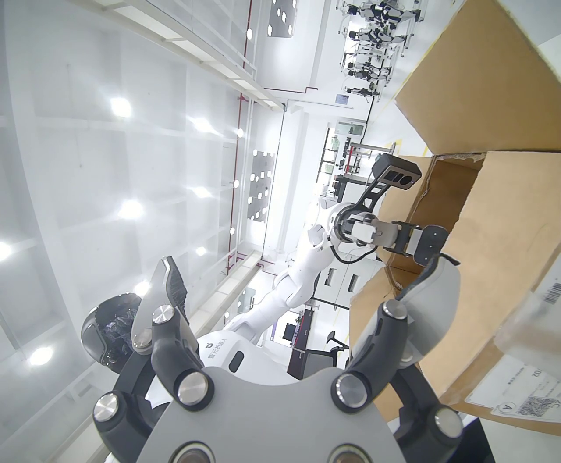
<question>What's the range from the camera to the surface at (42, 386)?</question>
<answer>~3.008 m.</answer>
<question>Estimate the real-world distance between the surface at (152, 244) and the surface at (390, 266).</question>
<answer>~4.571 m.</answer>
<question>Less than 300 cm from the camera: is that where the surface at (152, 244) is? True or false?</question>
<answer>False.</answer>
